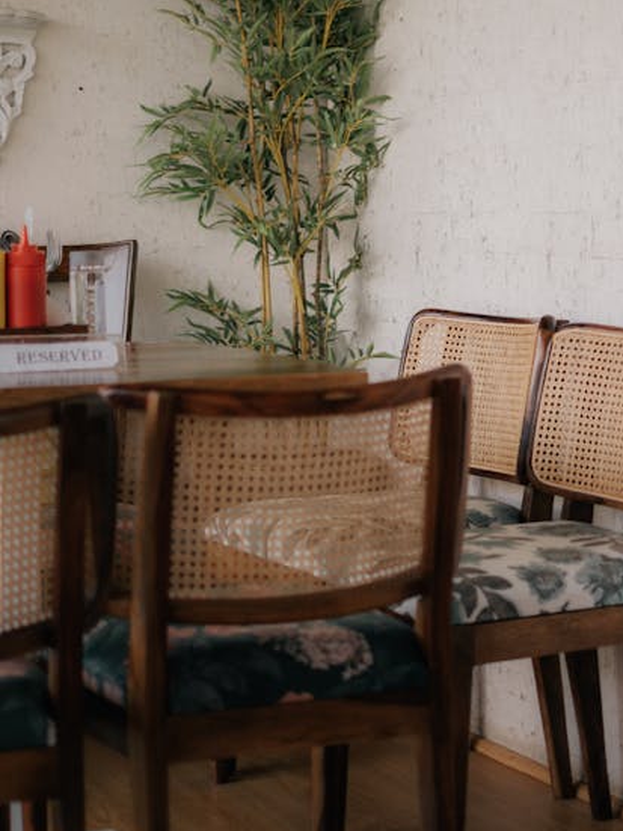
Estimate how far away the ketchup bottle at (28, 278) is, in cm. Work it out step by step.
Endpoints: (24, 226), (23, 331)
Actual size ≈ 20.7 cm
Size in the image = √((24 - 23)² + (331 - 226)²) = 105 px
Focal length ≈ 1590 px
Distance = focal length · actual size / size in the image = 1590 · 20.7 / 105 = 313.5 cm
